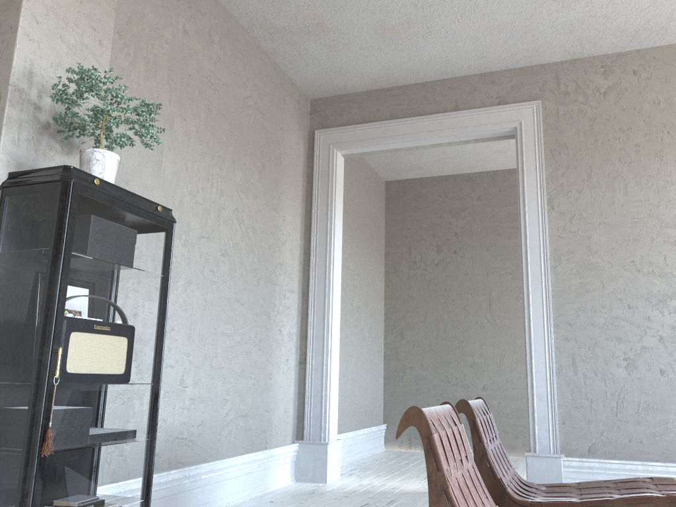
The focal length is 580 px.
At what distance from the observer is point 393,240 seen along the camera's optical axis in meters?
7.32

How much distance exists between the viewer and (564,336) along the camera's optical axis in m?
4.23

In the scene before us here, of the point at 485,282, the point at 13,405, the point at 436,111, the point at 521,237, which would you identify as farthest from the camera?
the point at 485,282

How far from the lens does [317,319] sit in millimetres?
4864

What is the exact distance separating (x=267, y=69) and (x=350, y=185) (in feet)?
6.32

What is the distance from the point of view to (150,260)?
2.25 m

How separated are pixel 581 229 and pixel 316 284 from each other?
214 cm

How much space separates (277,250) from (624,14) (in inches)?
119

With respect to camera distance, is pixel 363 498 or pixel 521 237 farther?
pixel 521 237

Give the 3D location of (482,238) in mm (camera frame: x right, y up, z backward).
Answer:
(1416, 177, -6960)

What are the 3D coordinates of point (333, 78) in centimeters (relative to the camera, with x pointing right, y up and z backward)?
(-25, 149, -499)

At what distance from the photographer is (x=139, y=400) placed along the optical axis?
84.7 inches

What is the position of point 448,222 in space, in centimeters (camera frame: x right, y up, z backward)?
(104, 37, -714)

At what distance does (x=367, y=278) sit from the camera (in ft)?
21.8

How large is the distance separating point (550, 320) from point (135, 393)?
9.99 ft

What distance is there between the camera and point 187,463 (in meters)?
3.38

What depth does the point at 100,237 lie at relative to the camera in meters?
2.01

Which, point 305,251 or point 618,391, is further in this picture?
point 305,251

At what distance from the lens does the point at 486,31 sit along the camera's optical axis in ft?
14.0

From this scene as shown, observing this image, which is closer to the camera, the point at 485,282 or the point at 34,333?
the point at 34,333

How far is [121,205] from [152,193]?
45.4 inches

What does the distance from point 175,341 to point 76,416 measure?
1.48m

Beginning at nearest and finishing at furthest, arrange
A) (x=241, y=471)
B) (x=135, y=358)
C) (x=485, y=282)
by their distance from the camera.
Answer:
1. (x=135, y=358)
2. (x=241, y=471)
3. (x=485, y=282)
